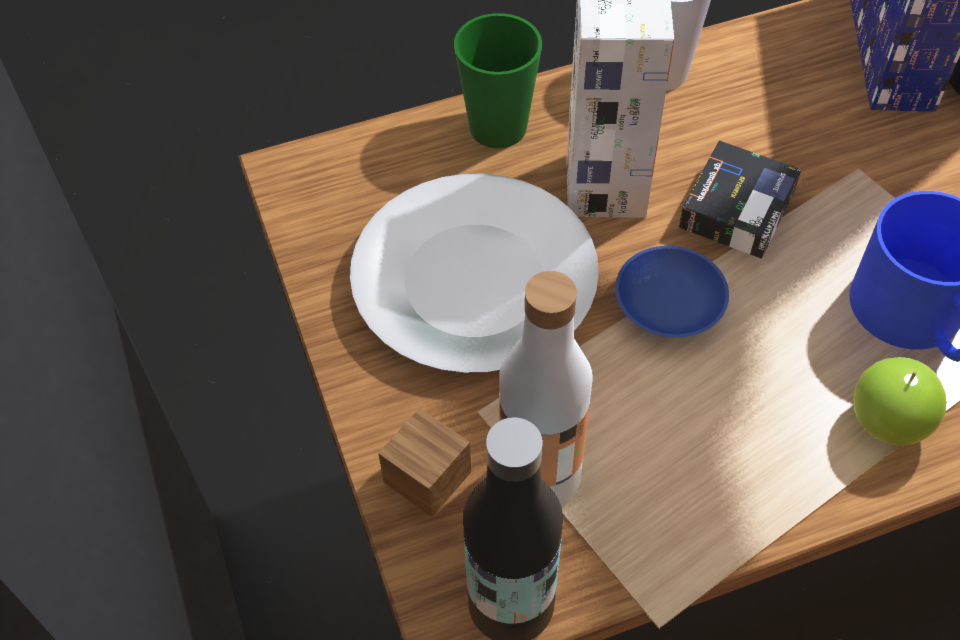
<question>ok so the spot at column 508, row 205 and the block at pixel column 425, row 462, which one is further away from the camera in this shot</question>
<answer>spot at column 508, row 205</answer>
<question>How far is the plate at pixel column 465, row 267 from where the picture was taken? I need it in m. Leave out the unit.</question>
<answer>0.980</answer>
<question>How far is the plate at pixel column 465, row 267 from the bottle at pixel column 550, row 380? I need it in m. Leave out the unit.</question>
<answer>0.274</answer>
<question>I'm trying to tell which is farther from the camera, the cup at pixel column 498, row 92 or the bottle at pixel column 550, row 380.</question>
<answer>cup</answer>
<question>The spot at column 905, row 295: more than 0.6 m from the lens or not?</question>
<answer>Yes.</answer>
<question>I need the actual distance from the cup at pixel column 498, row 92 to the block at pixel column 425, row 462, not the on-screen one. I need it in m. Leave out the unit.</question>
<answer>0.337</answer>
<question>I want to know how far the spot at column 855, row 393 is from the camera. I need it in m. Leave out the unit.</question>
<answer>0.871</answer>
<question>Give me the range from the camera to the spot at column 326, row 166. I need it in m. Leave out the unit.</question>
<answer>1.051</answer>
